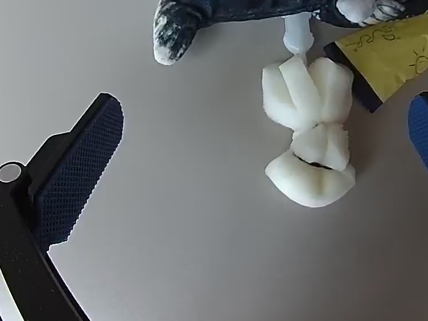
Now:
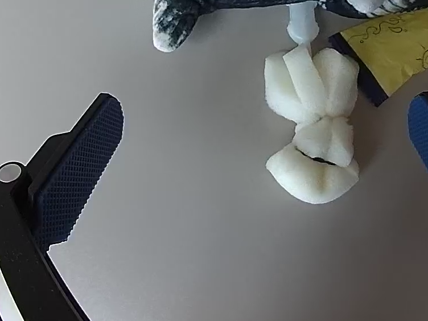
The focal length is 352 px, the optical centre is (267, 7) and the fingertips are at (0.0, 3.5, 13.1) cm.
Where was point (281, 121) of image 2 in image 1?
[279, 128]
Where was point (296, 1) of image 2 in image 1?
[290, 13]
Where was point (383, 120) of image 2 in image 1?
[379, 125]
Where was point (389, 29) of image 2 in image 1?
[382, 37]
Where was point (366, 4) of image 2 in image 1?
[357, 14]
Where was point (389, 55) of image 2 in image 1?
[383, 62]
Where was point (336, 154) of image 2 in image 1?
[332, 159]
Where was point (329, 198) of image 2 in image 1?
[327, 201]
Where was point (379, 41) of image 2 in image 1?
[373, 49]
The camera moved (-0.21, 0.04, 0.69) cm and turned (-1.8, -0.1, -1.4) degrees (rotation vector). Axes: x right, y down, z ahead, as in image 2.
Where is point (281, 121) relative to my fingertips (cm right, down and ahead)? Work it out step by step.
Match in image 1: (279, 128)
Lens distortion: small
Corrected for the turn = (279, 128) rotated by (1.8, 0.1, 1.4) degrees = (277, 116)
Shift in y = 116 - 121 = -5 px, too small to triangulate
Estimated depth ≈ 16.9 cm
Right of the camera ≈ 0.7 cm
Down from the camera ≈ 5.7 cm
From the fingertips = (right, down, depth) - fingertips = (0.7, 5.7, 16.9) - (0.0, 3.5, 13.1) = (0.7, 2.2, 3.8) cm
Would the fingertips close on that exact spot? no
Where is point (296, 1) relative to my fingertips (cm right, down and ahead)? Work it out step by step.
Match in image 1: (290, 13)
Lens distortion: small
Corrected for the turn = (290, 13) rotated by (1.8, 0.1, 1.4) degrees = (291, 3)
Shift in x = 291 - 296 = -5 px, too small to triangulate
Estimated depth ≈ 18.4 cm
Right of the camera = (x - centre x) * depth / focal length = (296 - 267) * 18.4 / 352 = 1.5 cm
Down from the camera = (y - centre y) * depth / focal length = (1 - 7) * 18.4 / 352 = -0.3 cm
From the fingertips = (right, down, depth) - fingertips = (1.5, -0.3, 18.4) - (0.0, 3.5, 13.1) = (1.5, -3.8, 5.3) cm
Would the fingertips close on that exact spot? no
